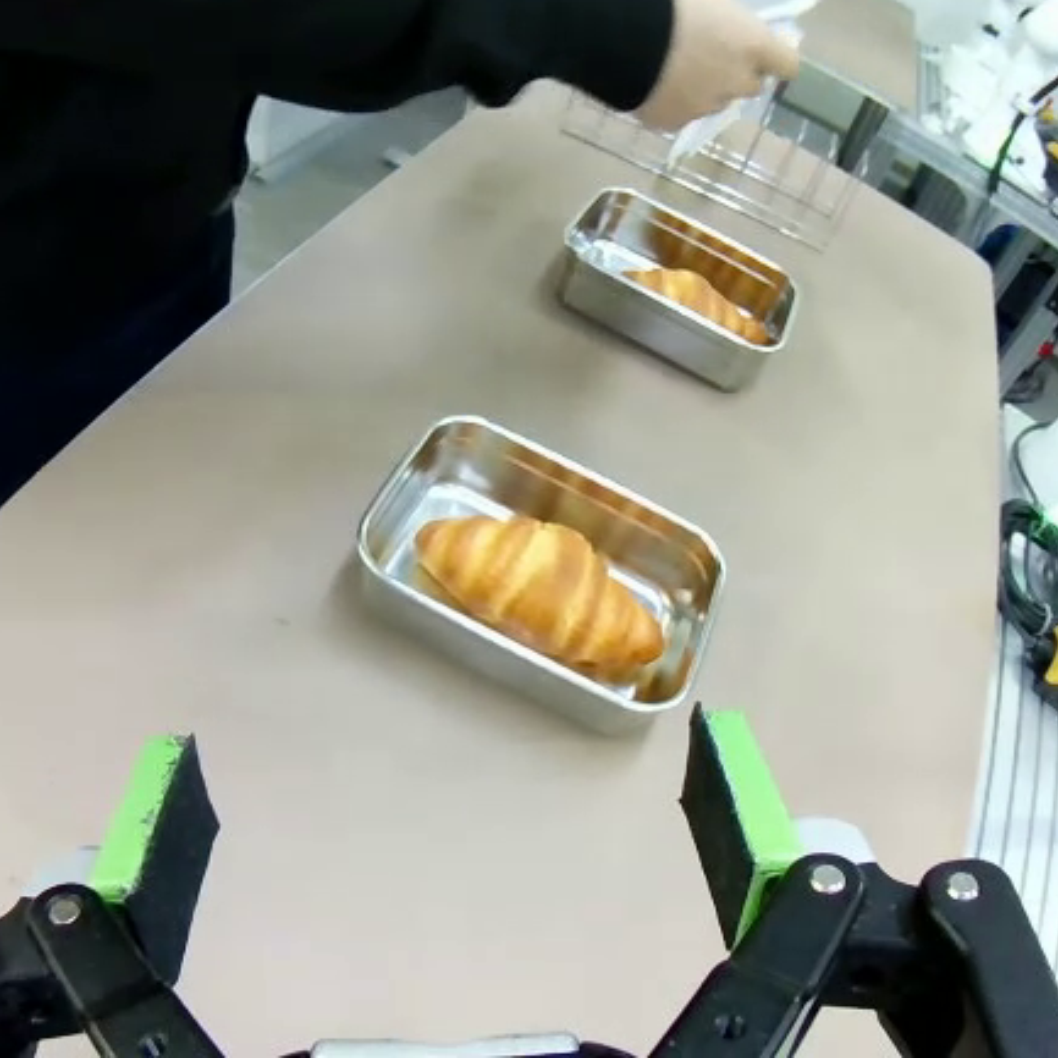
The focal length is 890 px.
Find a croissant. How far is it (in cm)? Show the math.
Position in the image: (521, 575)
Edge pixels: (428, 523), (664, 648)
Span in pixels = √((664 - 428)² + (648 - 523)²) = 267 px
Physical span ≈ 14.6 cm
Depth = focal length × physical span / span in pixels = 890 × 14.6 / 267 = 48.7 cm
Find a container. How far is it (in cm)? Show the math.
Position in the image: (472, 470)
Edge pixels: (491, 675), (593, 471)
Span in pixels = √((593 - 491)² + (675 - 471)²) = 228 px
Physical span ≈ 12.6 cm
Depth = focal length × physical span / span in pixels = 890 × 12.6 / 228 = 49.2 cm
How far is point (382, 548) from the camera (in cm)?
47.7
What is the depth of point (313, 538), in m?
0.494
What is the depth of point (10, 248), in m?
0.480
